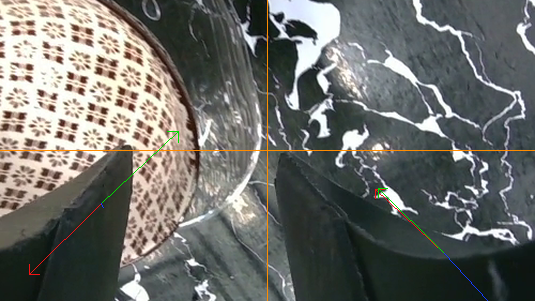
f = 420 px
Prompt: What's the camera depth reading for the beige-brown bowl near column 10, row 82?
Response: 17.3 cm.

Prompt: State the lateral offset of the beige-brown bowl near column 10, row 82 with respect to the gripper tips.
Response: 7.9 cm left.

